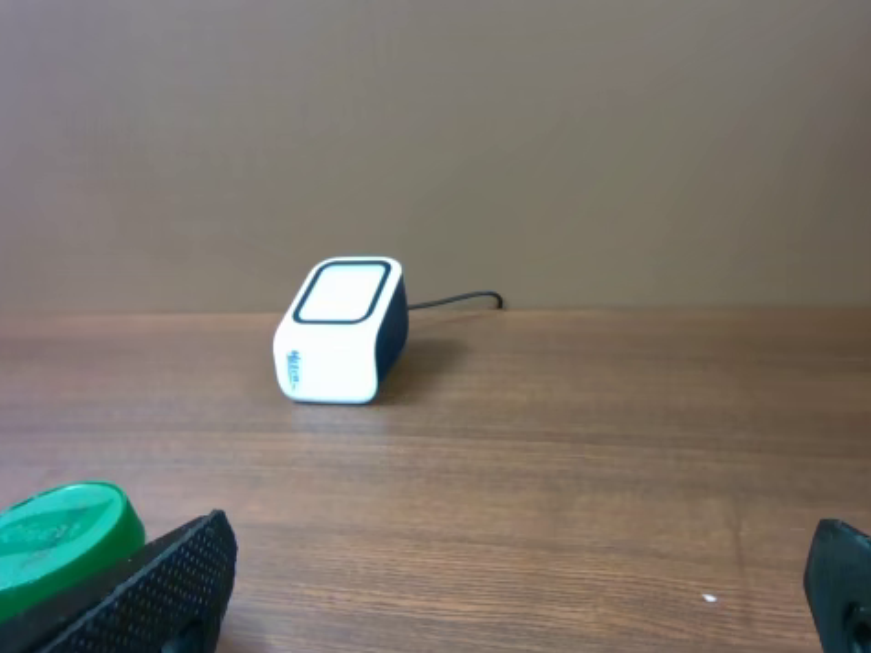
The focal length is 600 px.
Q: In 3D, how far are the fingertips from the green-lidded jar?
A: 25.7 centimeters.
